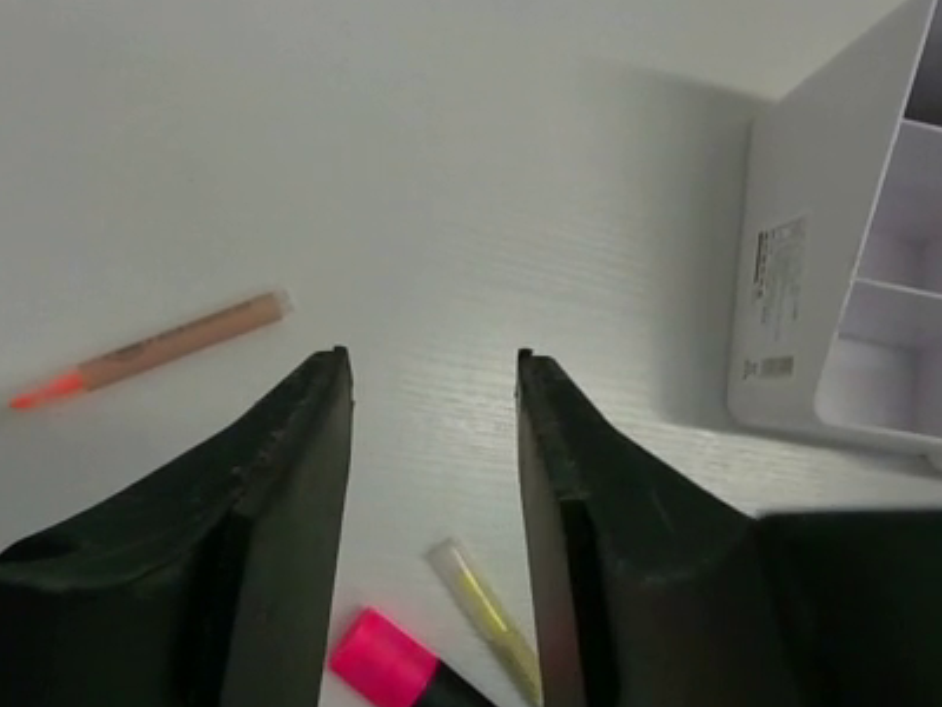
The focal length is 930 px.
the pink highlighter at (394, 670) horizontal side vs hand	left
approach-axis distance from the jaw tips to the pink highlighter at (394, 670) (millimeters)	17
